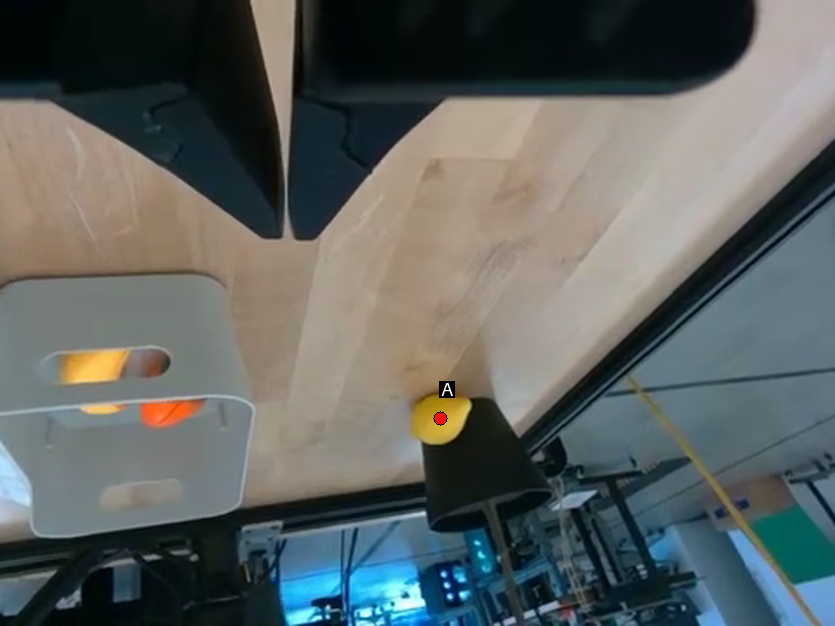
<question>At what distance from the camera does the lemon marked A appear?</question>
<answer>approximately 49.9 centimeters</answer>
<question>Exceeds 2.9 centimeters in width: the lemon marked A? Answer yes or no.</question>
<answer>yes</answer>
